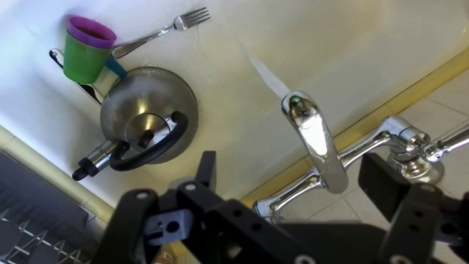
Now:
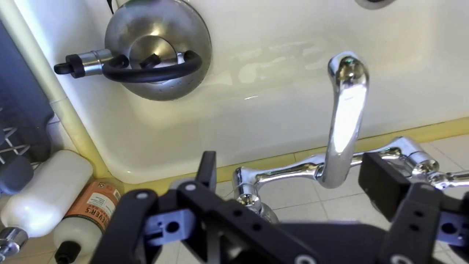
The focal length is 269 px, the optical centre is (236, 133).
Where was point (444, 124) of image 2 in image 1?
[434, 74]
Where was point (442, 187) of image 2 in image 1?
[437, 158]
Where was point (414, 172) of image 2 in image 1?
[407, 149]
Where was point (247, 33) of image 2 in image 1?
[218, 68]
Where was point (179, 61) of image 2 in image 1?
[170, 125]
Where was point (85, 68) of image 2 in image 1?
[97, 165]
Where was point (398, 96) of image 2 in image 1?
[381, 62]
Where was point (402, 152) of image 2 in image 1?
[391, 133]
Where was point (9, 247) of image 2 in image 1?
out of view
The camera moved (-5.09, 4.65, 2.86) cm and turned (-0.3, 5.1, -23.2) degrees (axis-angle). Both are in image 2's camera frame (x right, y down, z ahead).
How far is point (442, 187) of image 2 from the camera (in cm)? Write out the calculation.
Match in image 1: (437, 158)
Lens distortion: small
Corrected for the turn = (437, 158) rotated by (0.3, -5.1, 23.2) degrees = (379, 223)
Disparity in x = 379 - 442 = -63 px
Pixels from centre = 379 - 236 = 143 px
Depth = (focal length * move right - pixels from centre * move ahead) / disparity = (269 * (-5.09) - 143 * 2.86) / (-63) = (-1369.21 - 408.98) / (-63) = -1778.19 / (-63) = 28.2 cm
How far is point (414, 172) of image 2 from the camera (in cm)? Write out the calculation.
Match in image 1: (407, 149)
Lens distortion: small
Corrected for the turn = (407, 149) rotated by (0.3, -5.1, 23.2) degrees = (357, 205)
Disparity in x = 357 - 414 = -57 px
Pixels from centre = 357 - 236 = 121 px
Depth = (focal length * move right - pixels from centre * move ahead) / disparity = (269 * (-5.09) - 121 * 2.86) / (-57) = (-1369.21 - 346.06) / (-57) = -1715.27 / (-57) = 30.1 cm
